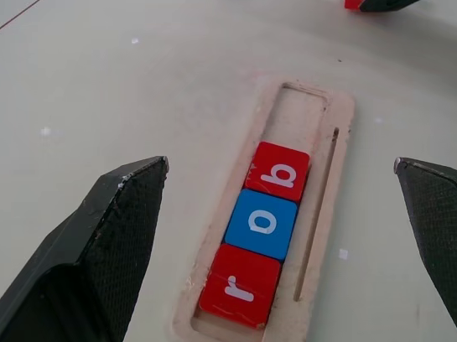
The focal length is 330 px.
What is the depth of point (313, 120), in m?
0.212
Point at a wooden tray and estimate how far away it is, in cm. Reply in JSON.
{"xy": [307, 119], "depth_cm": 21.2}
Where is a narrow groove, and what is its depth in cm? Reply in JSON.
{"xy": [337, 130], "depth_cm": 21.1}
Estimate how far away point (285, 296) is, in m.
0.155
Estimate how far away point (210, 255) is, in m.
0.164
